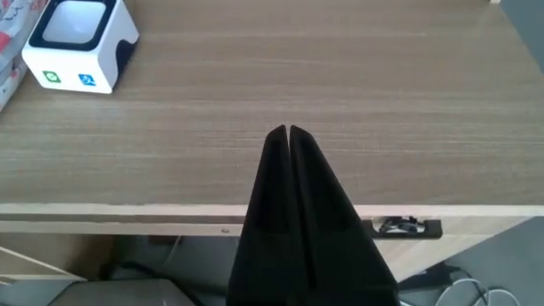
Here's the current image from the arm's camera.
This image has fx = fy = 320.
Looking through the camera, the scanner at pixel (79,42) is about 359 mm away.
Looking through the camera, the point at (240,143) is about 372 mm away.
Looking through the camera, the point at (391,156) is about 379 mm away.
